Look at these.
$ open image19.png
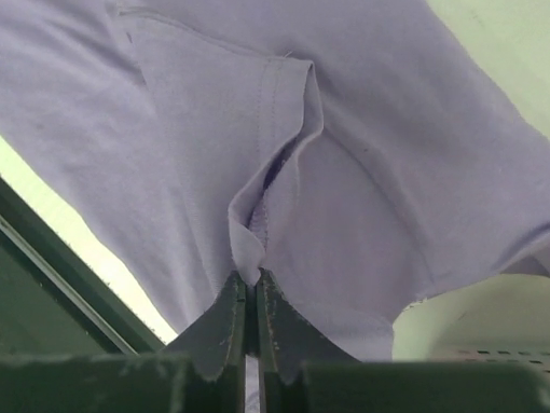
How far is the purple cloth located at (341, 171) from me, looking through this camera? Roughly 0.244 metres
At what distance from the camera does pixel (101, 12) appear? Roughly 0.237 metres
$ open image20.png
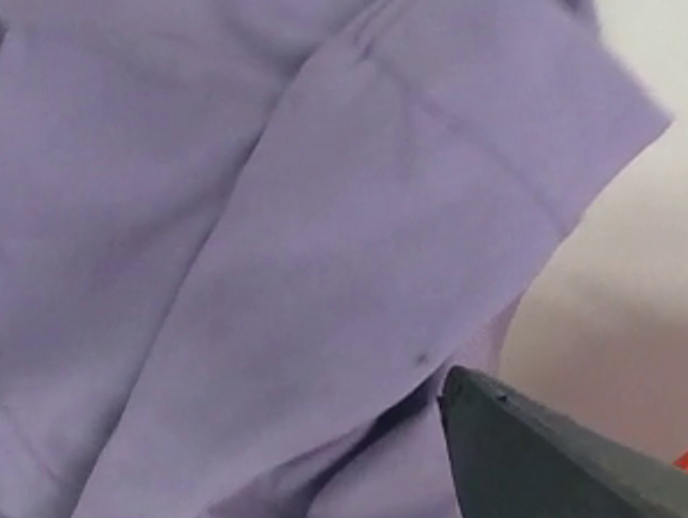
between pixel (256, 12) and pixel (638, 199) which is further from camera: Pixel (638, 199)
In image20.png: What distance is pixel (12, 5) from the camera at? Roughly 0.264 metres
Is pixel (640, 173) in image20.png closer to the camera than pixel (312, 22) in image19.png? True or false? False
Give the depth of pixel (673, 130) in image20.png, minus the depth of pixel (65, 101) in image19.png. 0.082 metres
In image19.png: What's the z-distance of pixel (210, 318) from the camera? Roughly 0.097 metres
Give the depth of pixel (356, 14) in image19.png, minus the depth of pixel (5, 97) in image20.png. -0.042 metres
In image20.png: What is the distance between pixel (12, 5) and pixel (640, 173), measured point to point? Roughly 0.219 metres
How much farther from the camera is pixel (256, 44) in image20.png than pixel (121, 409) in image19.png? 0.254 metres
